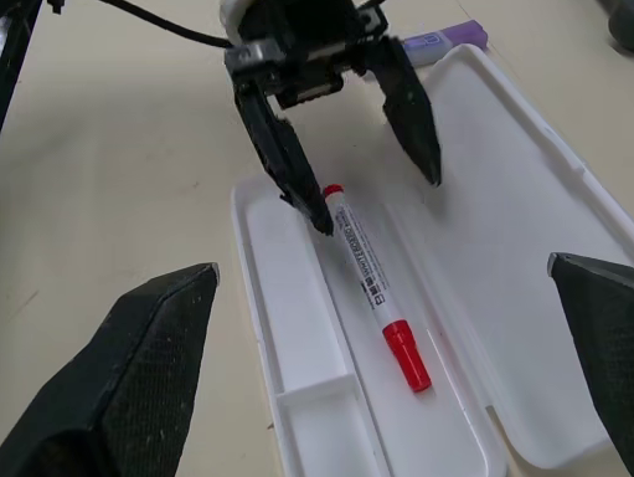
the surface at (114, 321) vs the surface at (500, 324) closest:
the surface at (114, 321)
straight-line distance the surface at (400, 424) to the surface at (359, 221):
11 centimetres
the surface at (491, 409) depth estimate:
22 centimetres
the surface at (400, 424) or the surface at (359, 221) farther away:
the surface at (359, 221)
